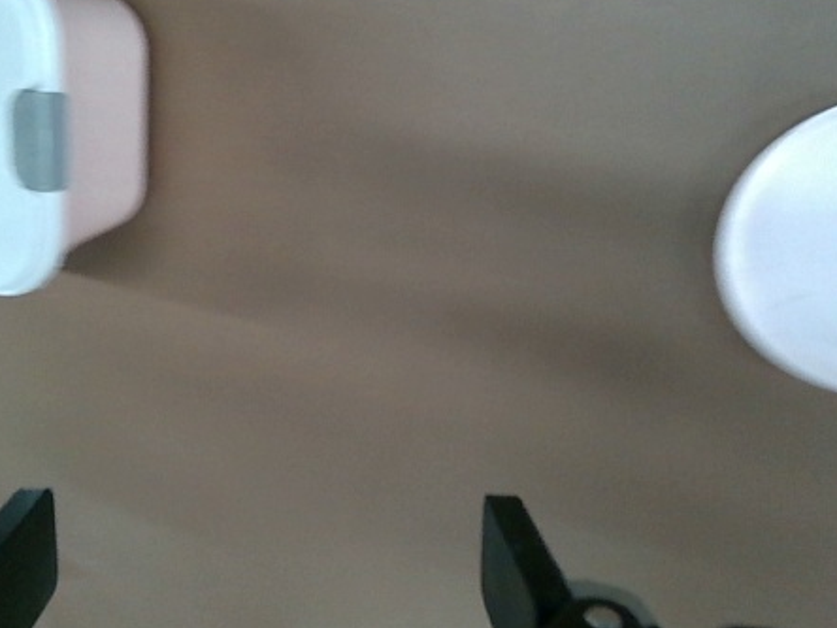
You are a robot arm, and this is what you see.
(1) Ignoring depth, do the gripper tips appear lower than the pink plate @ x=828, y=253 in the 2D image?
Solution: yes
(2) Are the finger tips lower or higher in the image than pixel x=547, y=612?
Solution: higher
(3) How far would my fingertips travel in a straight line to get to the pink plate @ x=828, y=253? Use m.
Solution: 0.428
